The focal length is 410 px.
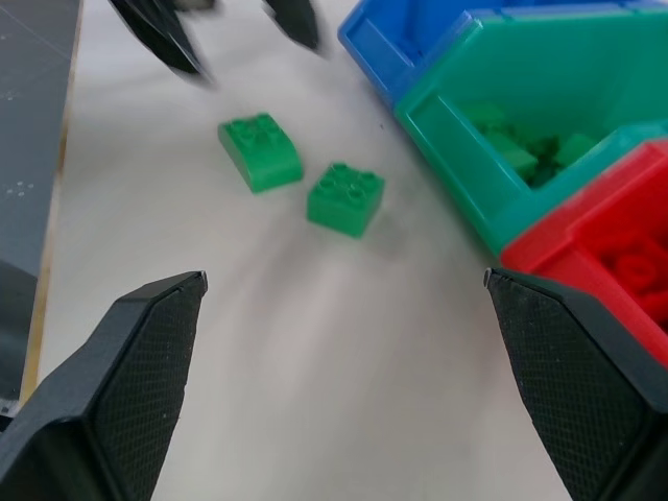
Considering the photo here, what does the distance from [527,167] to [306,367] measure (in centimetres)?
15.5

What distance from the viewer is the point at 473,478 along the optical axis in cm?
14.2

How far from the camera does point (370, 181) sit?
217mm

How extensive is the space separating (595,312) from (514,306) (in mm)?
21

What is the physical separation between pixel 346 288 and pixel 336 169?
2.65 inches

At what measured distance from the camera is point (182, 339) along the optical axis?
8.6cm

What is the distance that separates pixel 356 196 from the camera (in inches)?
8.44

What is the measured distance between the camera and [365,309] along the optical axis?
191mm

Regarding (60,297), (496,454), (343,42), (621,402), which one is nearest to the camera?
(621,402)

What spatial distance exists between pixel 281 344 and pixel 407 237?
9.0 centimetres

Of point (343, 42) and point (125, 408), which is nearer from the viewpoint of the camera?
point (125, 408)

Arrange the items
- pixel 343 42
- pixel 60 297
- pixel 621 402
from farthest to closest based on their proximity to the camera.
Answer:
pixel 343 42
pixel 60 297
pixel 621 402

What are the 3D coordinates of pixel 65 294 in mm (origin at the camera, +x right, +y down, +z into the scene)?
(-123, 21, 192)

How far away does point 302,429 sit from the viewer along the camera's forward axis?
154 mm

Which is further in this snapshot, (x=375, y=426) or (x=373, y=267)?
(x=373, y=267)

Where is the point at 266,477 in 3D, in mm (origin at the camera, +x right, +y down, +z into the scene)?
(-21, 79, 142)

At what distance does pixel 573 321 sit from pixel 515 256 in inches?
4.51

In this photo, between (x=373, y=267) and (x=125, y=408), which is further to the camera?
(x=373, y=267)

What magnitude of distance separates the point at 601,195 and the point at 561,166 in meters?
0.08

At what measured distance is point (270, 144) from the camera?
0.806 ft

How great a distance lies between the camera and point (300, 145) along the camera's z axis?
275 mm

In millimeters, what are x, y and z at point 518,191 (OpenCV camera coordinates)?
(86, -26, 187)

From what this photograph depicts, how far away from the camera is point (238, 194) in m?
0.24
